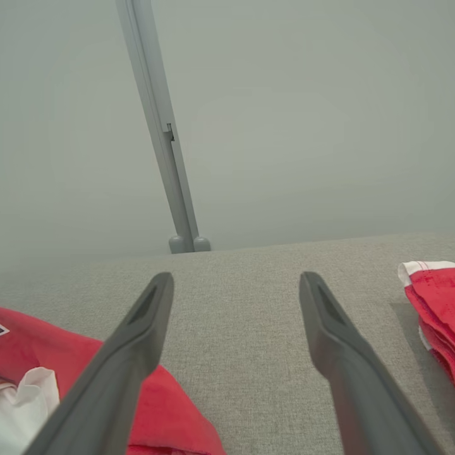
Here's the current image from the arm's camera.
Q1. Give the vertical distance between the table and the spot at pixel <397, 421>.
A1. Its height is 14.1 centimeters.

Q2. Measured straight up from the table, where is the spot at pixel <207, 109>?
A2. It's 17.8 centimeters up.

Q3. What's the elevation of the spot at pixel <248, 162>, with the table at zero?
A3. It's 6.4 centimeters up.

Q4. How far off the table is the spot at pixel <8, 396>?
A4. It's 4.1 centimeters up.

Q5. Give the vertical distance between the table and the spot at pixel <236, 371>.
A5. Its height is 0.0 centimeters.

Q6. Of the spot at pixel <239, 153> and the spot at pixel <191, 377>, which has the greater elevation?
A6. The spot at pixel <239, 153> is higher.

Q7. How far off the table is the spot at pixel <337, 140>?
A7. Its height is 8.9 centimeters.

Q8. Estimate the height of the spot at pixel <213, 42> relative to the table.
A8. It's 28.5 centimeters up.

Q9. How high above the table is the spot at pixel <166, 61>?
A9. It's 26.8 centimeters up.

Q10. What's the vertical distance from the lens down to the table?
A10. The camera is at 20.1 centimeters.

